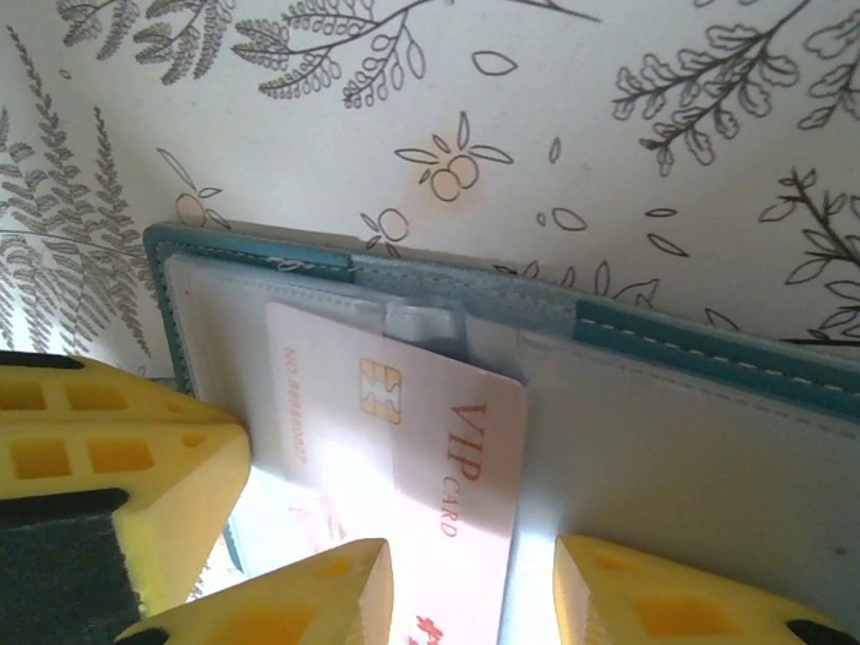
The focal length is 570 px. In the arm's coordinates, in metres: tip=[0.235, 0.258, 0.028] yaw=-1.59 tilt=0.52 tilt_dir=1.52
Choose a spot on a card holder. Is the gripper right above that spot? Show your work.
Card holder: at (746, 459)
Going straight down, the gripper lands at: (493, 534)
Error right in the image ≈ 0.037 m
Error up in the image ≈ 0.026 m
Image right, in the arm's axes = (cos(yaw), sin(yaw)) = (cos(-1.59), sin(-1.59)) = (-0.019, -1.000)
Image up, in the arm's axes = (-sin(yaw), cos(yaw)) = (1.000, -0.019)
Move = error right × image right + error up × image up = 0.037 × (-0.019, -1.000) + 0.026 × (1.000, -0.019) = (0.025, -0.037) m
Target = tip + move = (0.235, 0.258) + (0.025, -0.037) = (0.260, 0.221) m
Distance to move = √(0.025² + (-0.037)²) = 0.045 m
Lined up (within 0.02 m)? 0.045 ≥ 0.02, so no
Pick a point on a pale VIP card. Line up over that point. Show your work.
Pale VIP card: at (406, 434)
Going straight down, the gripper lands at: (493, 534)
Error right in the image ≈ -0.017 m
Error up in the image ≈ 0.016 m
Image right, in the arm's axes = (cos(yaw), sin(yaw)) = (cos(-1.59), sin(-1.59)) = (-0.019, -1.000)
Image up, in the arm's axes = (-sin(yaw), cos(yaw)) = (1.000, -0.019)
Move = error right × image right + error up × image up = -0.017 × (-0.019, -1.000) + 0.016 × (1.000, -0.019) = (0.016, 0.017) m
Target = tip + move = (0.235, 0.258) + (0.016, 0.017) = (0.251, 0.275) m
Distance to move = √(0.016² + 0.017²) = 0.023 m
Lined up to begin with (within 0.02 m)? 0.023 ≥ 0.02, so no
